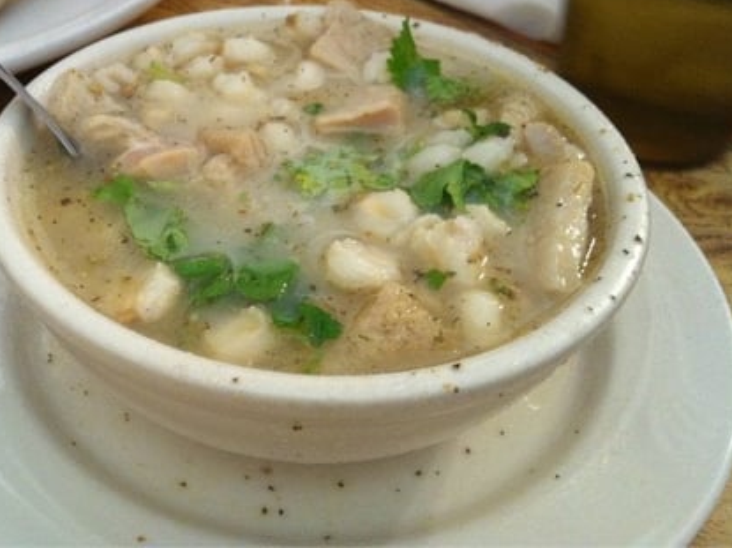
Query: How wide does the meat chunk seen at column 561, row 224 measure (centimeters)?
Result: 1.5 cm
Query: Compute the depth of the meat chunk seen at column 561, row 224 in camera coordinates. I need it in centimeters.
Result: 38.4 cm
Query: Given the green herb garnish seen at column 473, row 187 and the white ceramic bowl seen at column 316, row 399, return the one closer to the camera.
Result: The white ceramic bowl
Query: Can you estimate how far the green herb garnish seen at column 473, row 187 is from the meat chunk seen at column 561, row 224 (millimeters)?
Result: 27 mm
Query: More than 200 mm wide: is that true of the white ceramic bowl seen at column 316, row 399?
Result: No
